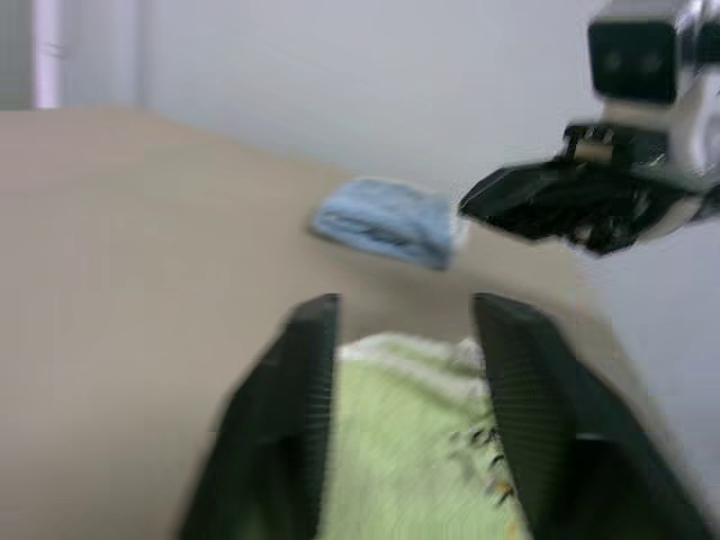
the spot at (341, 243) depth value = 46.1 centimetres
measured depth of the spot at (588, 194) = 20.6 centimetres
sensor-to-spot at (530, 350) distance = 7.4 centimetres
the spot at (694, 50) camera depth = 18.6 centimetres
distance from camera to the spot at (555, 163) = 22.6 centimetres
